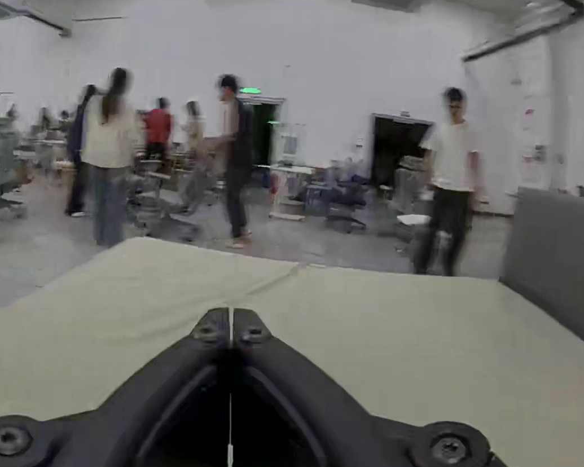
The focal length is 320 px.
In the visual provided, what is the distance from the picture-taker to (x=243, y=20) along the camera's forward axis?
6093mm

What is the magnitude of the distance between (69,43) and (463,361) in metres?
9.513

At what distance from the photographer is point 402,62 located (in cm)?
644.9

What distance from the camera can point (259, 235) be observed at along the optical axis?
3.955 metres

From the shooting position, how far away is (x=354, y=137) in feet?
22.655

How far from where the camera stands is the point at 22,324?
656 mm

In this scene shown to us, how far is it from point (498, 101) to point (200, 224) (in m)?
7.538

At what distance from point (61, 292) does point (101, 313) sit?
0.623 feet

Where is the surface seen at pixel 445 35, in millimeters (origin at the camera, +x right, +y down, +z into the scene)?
(3937, -4452, 6248)

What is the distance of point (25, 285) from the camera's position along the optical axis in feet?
5.447

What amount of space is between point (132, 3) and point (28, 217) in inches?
248.32

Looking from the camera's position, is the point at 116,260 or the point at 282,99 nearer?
the point at 116,260

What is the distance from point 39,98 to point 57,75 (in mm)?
839

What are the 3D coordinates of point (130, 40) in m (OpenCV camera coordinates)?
(-3.835, -4.590, 6.059)

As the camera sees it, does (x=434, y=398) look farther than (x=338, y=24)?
No

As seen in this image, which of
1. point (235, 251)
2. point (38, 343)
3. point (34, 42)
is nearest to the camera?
point (38, 343)

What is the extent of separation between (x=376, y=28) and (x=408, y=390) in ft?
24.932

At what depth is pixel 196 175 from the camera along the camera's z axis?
4.396m

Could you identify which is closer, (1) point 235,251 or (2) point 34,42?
(1) point 235,251

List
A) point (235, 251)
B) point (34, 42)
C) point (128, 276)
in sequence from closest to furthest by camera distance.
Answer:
point (128, 276) → point (235, 251) → point (34, 42)

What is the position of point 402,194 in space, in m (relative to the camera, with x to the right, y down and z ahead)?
(1.470, -0.472, 4.141)

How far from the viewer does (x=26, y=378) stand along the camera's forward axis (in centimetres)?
50.4

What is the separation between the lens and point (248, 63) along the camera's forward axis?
639.7 cm
